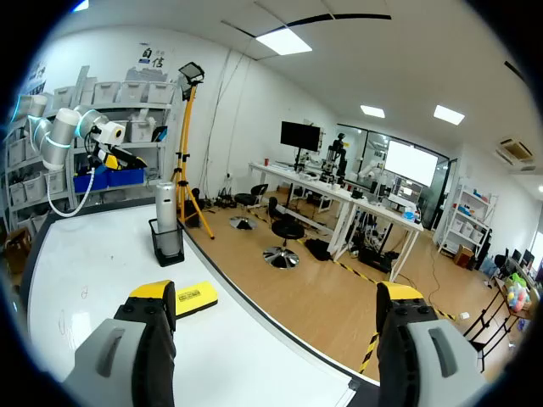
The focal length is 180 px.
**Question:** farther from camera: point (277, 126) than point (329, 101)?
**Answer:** nope

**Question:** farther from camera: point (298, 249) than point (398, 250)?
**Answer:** nope

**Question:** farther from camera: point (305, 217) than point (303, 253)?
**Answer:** yep

